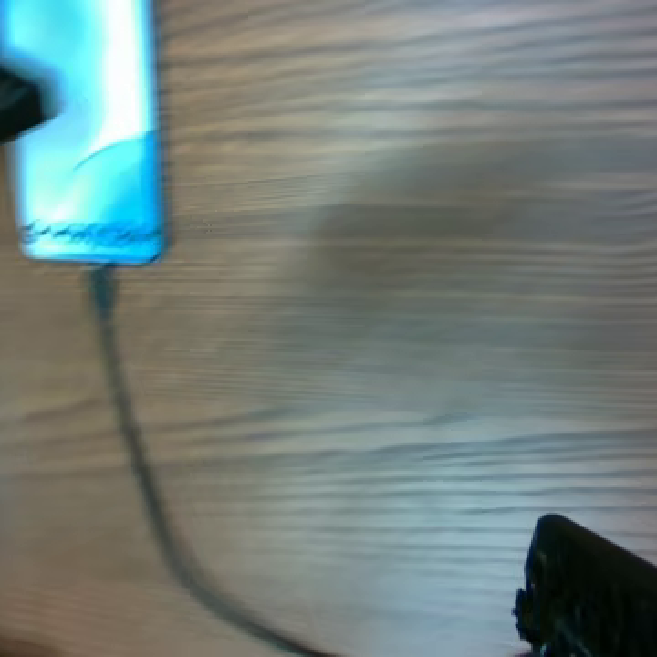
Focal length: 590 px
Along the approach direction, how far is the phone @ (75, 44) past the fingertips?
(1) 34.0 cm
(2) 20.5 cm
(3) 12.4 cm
2

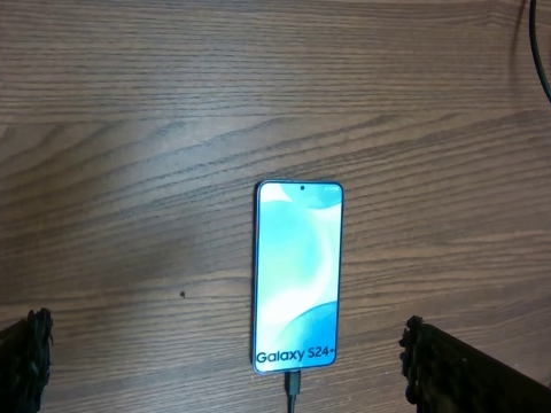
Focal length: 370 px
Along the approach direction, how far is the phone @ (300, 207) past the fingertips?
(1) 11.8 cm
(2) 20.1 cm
2

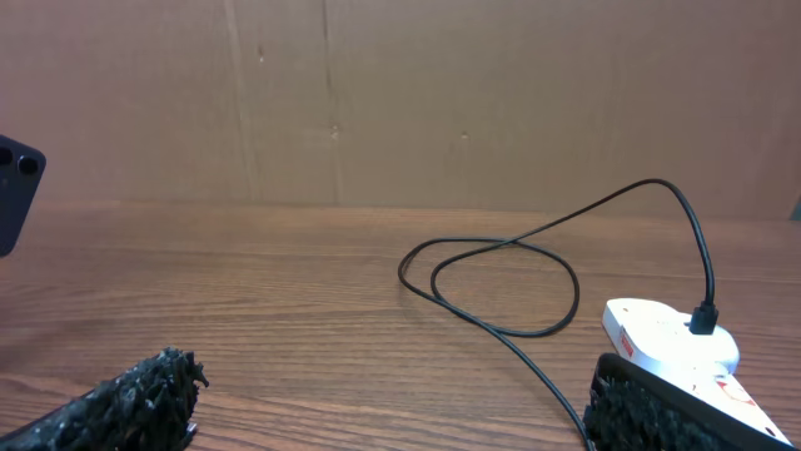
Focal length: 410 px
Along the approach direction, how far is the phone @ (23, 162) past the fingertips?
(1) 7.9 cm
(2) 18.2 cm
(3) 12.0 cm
2

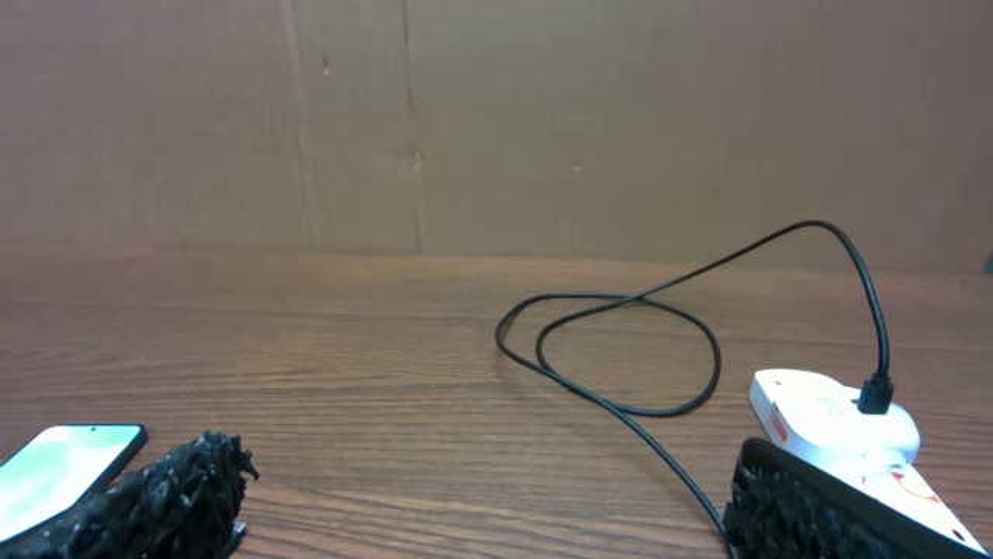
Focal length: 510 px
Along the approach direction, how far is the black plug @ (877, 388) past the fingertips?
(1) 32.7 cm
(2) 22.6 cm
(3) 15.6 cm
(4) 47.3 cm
3

